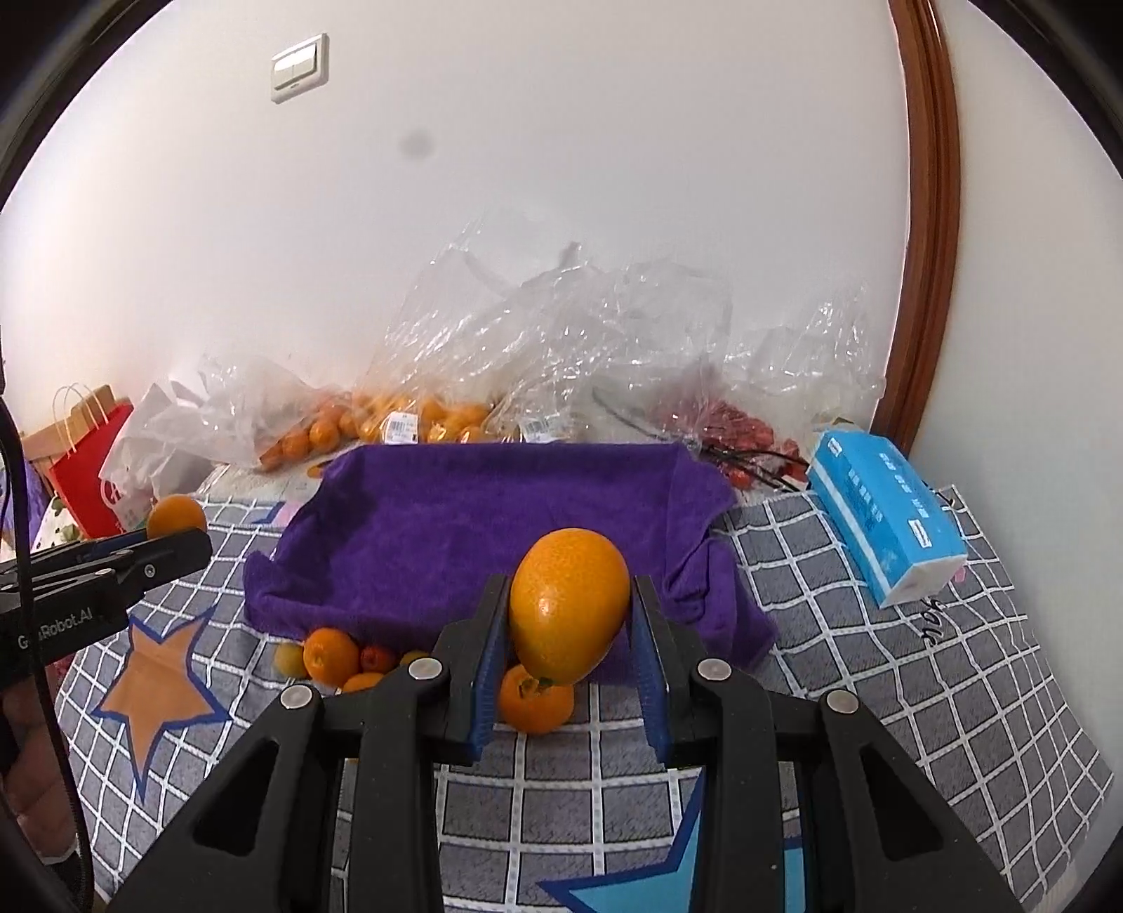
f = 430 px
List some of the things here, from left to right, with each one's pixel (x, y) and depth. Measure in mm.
1. clear plastic bag: [255, 412], 363 mm
2. purple towel: [395, 545], 340 mm
3. clear plastic bag: [773, 392], 434 mm
4. blue tissue pack: [898, 532], 245 mm

